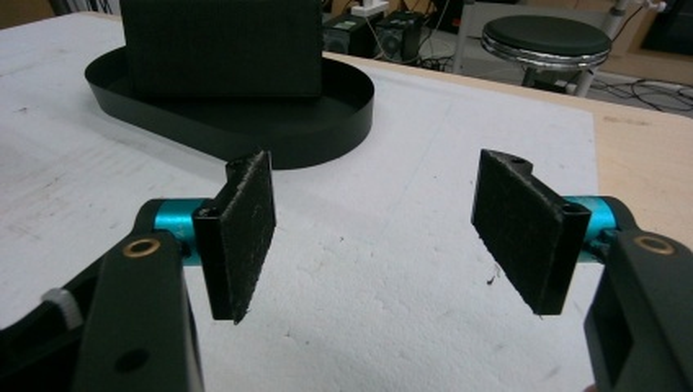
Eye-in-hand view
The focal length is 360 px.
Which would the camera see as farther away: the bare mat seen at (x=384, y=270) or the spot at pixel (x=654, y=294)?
the bare mat seen at (x=384, y=270)
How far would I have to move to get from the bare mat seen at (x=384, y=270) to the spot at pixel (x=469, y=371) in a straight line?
0.064 m
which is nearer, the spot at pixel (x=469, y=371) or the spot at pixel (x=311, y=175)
the spot at pixel (x=469, y=371)
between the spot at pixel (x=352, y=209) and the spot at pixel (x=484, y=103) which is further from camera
the spot at pixel (x=484, y=103)
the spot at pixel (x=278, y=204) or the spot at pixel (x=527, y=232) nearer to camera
the spot at pixel (x=527, y=232)
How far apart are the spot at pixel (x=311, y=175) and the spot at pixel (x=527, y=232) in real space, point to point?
0.190 m
